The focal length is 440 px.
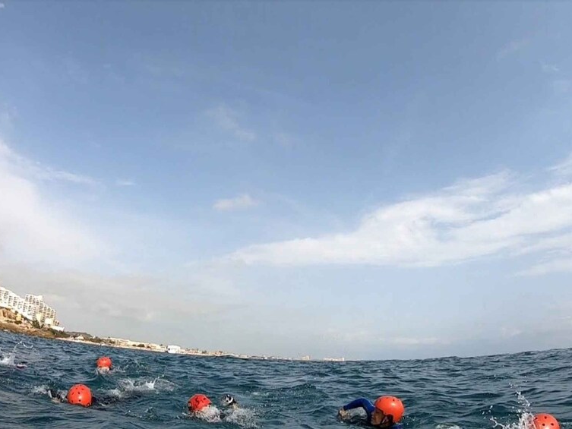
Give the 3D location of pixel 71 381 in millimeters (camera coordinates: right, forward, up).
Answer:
(-9946, 20102, -7754)

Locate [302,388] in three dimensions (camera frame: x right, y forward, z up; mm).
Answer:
(819, 22823, -8910)

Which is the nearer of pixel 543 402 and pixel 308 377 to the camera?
pixel 543 402

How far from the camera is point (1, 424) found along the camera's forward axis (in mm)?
9994

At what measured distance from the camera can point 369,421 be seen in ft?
42.8

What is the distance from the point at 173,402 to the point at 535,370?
68.9ft

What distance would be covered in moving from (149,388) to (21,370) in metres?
6.96

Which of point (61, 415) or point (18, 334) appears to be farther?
point (18, 334)

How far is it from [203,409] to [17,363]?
16.1 metres

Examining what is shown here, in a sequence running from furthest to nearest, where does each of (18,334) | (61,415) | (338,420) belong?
(18,334)
(338,420)
(61,415)

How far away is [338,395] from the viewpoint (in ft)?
68.2

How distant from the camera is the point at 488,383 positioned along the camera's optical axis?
72.6 feet

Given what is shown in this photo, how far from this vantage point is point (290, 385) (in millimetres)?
24230

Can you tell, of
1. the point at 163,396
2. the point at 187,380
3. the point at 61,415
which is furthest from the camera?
the point at 187,380

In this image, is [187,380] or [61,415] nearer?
[61,415]

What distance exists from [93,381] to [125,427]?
35.5 feet

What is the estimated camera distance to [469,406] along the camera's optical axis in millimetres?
16373

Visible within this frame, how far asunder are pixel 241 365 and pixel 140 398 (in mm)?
28162

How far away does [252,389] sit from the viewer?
2241 cm

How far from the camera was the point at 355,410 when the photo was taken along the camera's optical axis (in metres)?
14.6

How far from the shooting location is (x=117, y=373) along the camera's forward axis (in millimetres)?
24430

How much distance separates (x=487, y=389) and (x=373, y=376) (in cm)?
1146

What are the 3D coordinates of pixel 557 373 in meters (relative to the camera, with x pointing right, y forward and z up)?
(13.68, 23.28, -8.09)
